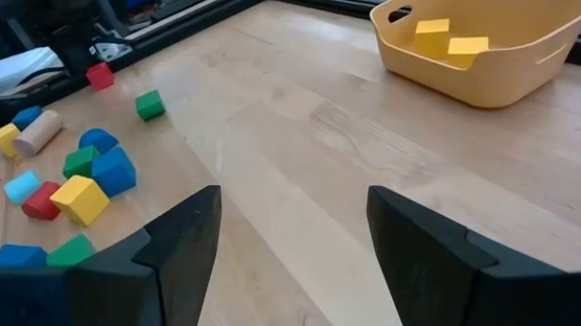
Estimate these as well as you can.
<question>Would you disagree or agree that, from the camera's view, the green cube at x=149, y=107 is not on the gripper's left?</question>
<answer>Disagree.</answer>
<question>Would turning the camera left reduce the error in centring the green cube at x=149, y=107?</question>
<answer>Yes.</answer>
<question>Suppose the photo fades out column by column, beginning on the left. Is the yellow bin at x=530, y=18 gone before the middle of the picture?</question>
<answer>No.</answer>
